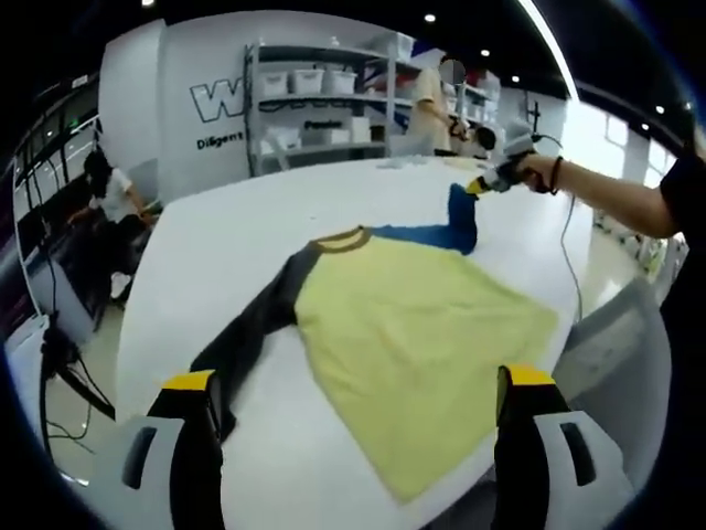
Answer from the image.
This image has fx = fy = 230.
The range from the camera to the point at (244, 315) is 10.9 inches.
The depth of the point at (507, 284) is 14.7 inches.
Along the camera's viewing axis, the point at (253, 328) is 10.5 inches out.
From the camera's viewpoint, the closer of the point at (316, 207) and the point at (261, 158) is the point at (316, 207).
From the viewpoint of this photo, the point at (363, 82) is 97.1 inches away.
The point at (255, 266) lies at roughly 15.9 inches from the camera.
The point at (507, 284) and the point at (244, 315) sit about 17.3 inches from each other.
